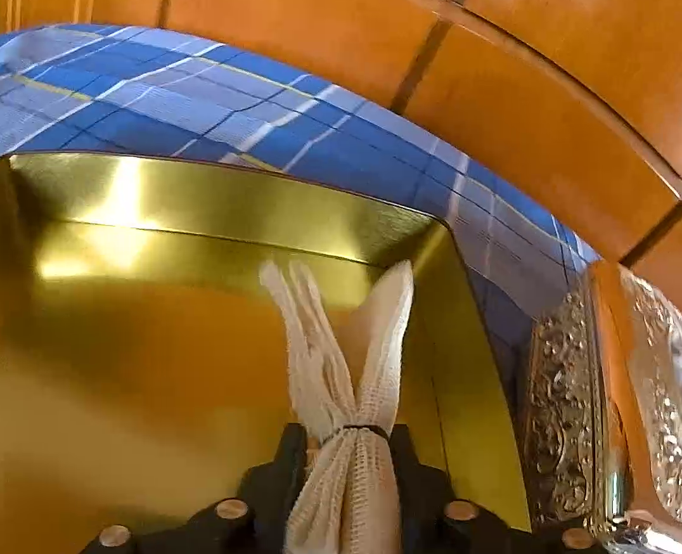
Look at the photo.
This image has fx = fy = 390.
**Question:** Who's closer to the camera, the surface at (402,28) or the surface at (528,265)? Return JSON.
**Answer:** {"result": "surface at (528,265)"}

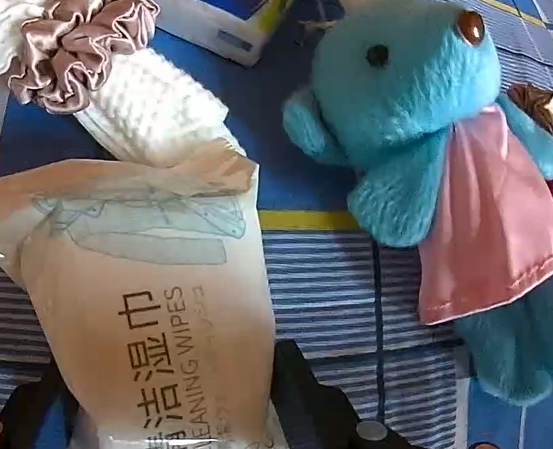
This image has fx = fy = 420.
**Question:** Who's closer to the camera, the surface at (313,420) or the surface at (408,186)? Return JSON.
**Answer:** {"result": "surface at (313,420)"}

